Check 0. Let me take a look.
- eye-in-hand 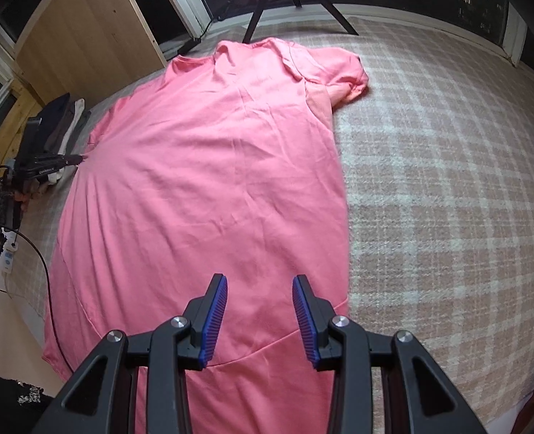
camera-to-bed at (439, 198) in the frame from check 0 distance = 15.4 centimeters.
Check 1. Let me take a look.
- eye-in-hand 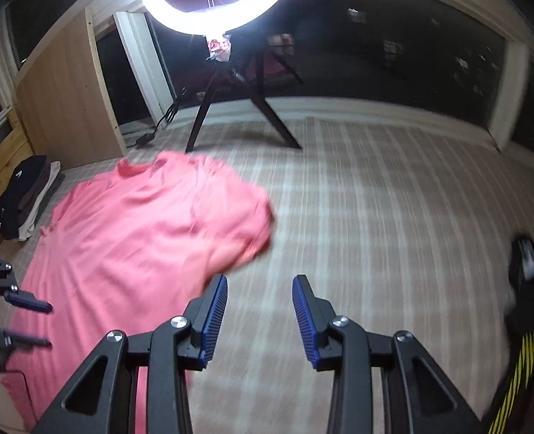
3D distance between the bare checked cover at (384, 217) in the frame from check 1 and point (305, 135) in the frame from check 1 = 19.4 centimeters.
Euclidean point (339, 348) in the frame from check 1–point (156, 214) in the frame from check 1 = 27.8 centimeters.
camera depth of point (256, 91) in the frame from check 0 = 24.1 centimeters.
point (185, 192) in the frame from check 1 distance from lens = 29.7 centimeters.
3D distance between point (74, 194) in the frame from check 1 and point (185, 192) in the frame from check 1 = 30.0 centimeters.
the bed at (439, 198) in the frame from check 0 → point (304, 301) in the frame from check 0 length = 16.0 centimeters.
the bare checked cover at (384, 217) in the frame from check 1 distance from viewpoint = 24.3 centimeters.
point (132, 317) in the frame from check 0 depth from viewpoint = 16.9 centimeters.
